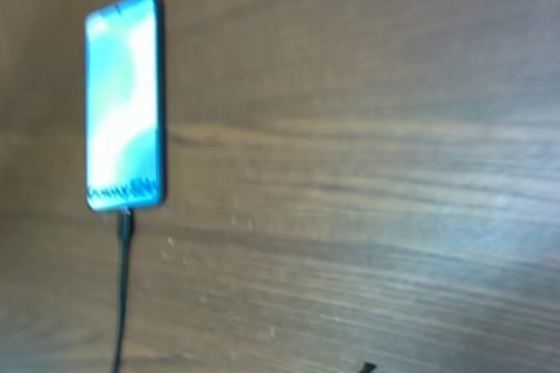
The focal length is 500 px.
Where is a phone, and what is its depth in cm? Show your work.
Position in the image: (126, 127)
Edges: (122, 2), (125, 209)
Size in pixels = sqrt((125 - 122)**2 + (209 - 2)**2) = 207 px
Actual size ~ 16.1 cm
Distance from the camera = focal length * actual size / size in pixels = 500 * 16.1 / 207 = 38.9 cm
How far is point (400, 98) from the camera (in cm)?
27.7
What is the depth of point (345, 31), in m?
0.296
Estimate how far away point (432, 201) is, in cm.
26.6
